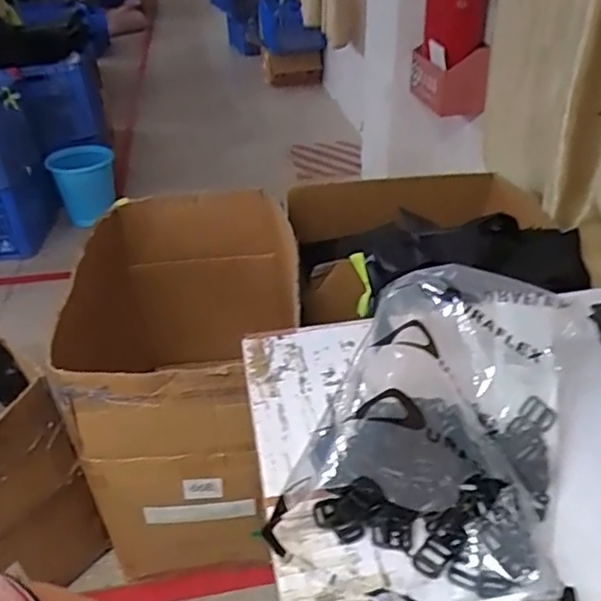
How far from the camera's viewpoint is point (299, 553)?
531mm

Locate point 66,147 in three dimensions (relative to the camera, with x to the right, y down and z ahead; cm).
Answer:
(-94.1, -61.3, 245.5)

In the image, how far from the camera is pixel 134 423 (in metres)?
1.031

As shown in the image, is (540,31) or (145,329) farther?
(145,329)

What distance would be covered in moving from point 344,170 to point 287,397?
224.8cm

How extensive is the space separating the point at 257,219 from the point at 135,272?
0.365 metres

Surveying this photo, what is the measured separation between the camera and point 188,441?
1059 millimetres

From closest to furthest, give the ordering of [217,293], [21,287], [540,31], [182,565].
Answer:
[182,565] < [540,31] < [217,293] < [21,287]

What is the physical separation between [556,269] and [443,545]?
2.107 ft

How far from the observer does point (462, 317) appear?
0.598m

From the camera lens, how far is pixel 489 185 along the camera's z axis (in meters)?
1.582

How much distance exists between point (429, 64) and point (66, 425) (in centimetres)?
155.5

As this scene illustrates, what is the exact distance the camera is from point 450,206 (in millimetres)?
1616

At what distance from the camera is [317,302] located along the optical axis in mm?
1250

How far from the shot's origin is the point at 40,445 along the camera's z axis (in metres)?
1.065

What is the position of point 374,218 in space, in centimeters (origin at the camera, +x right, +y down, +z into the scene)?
(20.0, -21.9, 160.7)

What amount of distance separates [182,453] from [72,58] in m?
1.839

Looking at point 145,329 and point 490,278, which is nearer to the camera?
point 490,278

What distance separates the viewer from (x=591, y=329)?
736 mm

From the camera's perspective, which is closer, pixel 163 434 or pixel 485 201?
pixel 163 434

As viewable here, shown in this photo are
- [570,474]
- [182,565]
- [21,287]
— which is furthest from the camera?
[21,287]

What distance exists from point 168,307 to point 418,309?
4.047ft

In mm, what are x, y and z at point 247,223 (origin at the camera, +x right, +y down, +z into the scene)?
(-138, -200, 1567)
